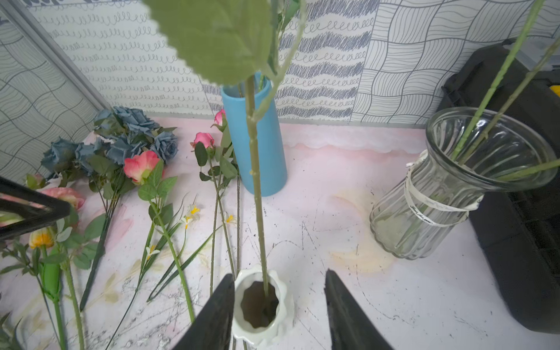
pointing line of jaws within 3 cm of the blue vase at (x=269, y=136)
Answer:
Yes.
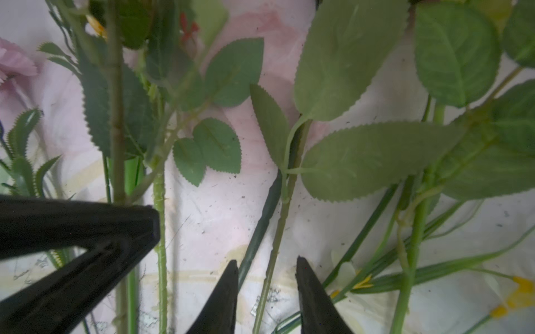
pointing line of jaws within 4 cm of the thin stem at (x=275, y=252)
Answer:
Yes.
